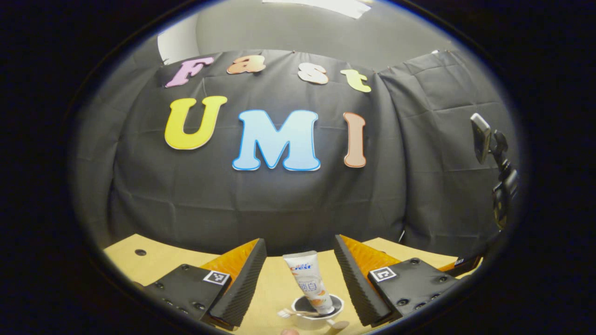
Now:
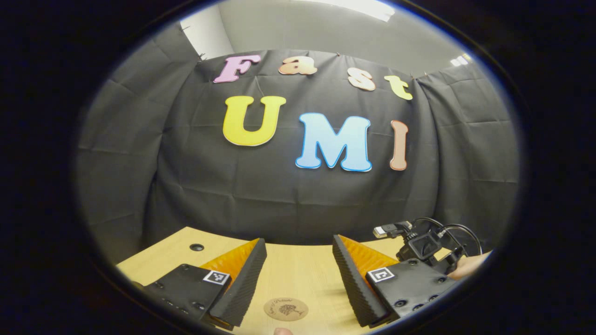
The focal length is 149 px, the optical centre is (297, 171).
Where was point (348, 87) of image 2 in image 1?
[297, 81]
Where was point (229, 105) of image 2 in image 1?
[173, 108]
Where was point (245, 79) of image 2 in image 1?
[194, 82]
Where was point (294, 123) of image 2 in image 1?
[233, 122]
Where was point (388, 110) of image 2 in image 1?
[341, 102]
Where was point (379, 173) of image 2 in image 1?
[332, 172]
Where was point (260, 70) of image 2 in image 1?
[209, 71]
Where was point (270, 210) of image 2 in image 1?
[209, 218]
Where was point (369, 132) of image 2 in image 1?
[317, 126]
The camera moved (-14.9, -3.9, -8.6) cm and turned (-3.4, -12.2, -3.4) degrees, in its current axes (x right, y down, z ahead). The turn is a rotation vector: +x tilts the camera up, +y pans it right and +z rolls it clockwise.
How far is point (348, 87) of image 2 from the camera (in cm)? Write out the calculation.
Same point in image 1: (297, 81)
Lens distortion: too large to triangulate
Depth ~ 82.6 cm
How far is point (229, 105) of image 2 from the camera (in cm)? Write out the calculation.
Same point in image 1: (173, 108)
Lens distortion: too large to triangulate
Depth ~ 77.1 cm
